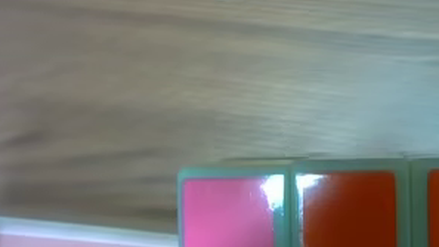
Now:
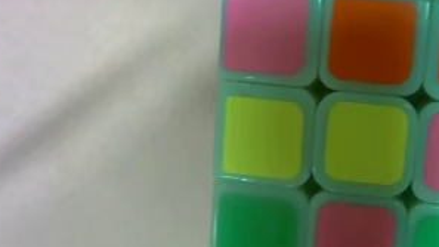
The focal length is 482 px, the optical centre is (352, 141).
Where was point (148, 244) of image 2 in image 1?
out of view
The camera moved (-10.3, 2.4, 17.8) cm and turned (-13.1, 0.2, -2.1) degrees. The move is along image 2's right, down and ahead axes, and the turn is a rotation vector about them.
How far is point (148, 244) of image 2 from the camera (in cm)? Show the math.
Same point in image 1: out of view, so can't triangulate
Depth ≈ 15.2 cm
